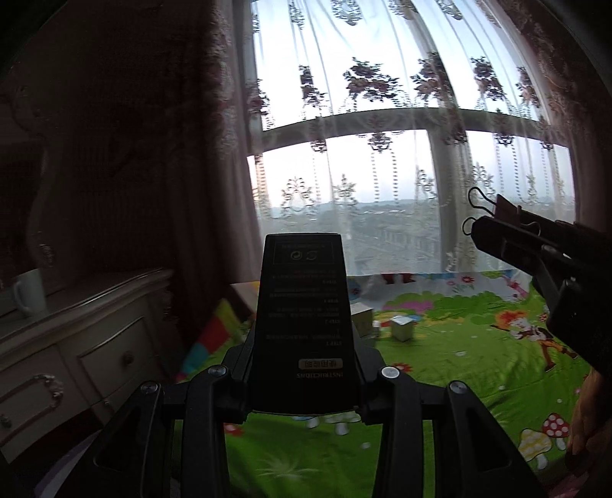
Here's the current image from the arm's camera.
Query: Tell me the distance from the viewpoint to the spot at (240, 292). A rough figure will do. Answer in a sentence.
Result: From the viewpoint of this photo, the spot at (240, 292) is 528 mm away.
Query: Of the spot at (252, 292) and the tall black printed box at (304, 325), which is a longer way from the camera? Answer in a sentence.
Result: Between the spot at (252, 292) and the tall black printed box at (304, 325), the greater distance from the camera belongs to the spot at (252, 292).
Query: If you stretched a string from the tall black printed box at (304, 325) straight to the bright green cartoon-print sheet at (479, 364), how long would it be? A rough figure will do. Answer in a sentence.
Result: In the real scene, the tall black printed box at (304, 325) and the bright green cartoon-print sheet at (479, 364) are separated by 407 mm, point to point.
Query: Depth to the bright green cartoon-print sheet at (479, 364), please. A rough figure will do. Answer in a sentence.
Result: The camera is separated from the bright green cartoon-print sheet at (479, 364) by 302 mm.
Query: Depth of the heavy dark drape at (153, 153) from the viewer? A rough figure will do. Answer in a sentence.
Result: The distance between the lens and the heavy dark drape at (153, 153) is 520 mm.
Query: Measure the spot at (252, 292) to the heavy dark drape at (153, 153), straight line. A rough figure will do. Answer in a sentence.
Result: From the spot at (252, 292) to the heavy dark drape at (153, 153) it is 493 mm.
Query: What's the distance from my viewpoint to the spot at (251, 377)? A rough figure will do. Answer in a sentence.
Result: In this image, the depth of the spot at (251, 377) is roughly 79 mm.
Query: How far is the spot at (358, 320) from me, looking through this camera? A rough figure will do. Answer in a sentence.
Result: The distance from the camera to the spot at (358, 320) is 419 mm.
